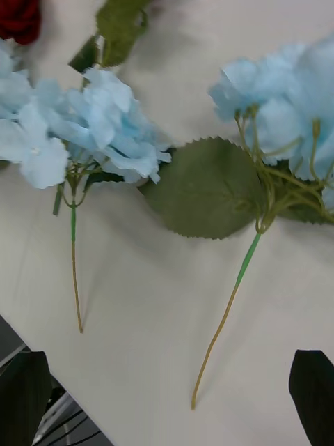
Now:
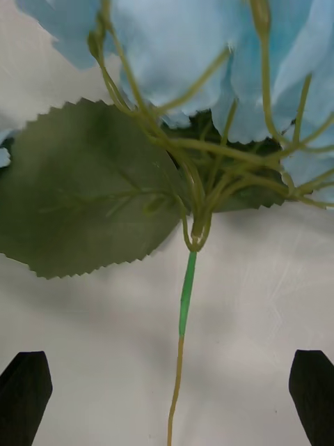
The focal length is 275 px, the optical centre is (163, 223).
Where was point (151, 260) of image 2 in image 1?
[227, 241]
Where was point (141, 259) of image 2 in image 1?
[221, 239]
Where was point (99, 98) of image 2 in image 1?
[227, 138]
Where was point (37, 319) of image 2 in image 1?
[138, 263]
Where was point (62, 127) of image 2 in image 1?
[203, 150]
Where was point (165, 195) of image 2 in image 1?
[249, 202]
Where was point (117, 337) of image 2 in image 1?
[187, 288]
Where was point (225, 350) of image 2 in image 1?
[258, 315]
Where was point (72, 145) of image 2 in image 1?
[204, 160]
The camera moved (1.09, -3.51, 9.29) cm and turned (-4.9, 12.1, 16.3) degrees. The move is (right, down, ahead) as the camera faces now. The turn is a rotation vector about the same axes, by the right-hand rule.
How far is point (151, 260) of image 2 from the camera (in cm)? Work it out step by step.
Same point in image 1: (227, 241)
Lens distortion: small
Without the rotation = (227, 241) rotated by (4.9, -12.1, -16.3) degrees = (168, 207)
Parallax in y = 207 - 260 = -53 px
Pixels from centre = 207 - 223 = -16 px
Depth = (focal length * move down - pixels from centre * move ahead) / parallax = (275 * (-3.51) - (-16) * 9.29) / (-53) = (-965.25 - (-148.64)) / (-53) = -816.61 / (-53) = 15.4 cm
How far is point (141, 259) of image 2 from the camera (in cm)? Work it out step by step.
Same point in image 1: (221, 239)
Lens distortion: small
Without the rotation = (221, 239) rotated by (4.9, -12.1, -16.3) degrees = (162, 207)
Parallax in y = 207 - 259 = -52 px
Pixels from centre = 207 - 223 = -16 px
Depth = (focal length * move down - pixels from centre * move ahead) / parallax = (275 * (-3.51) - (-16) * 9.29) / (-52) = (-965.25 - (-148.64)) / (-52) = -816.61 / (-52) = 15.7 cm
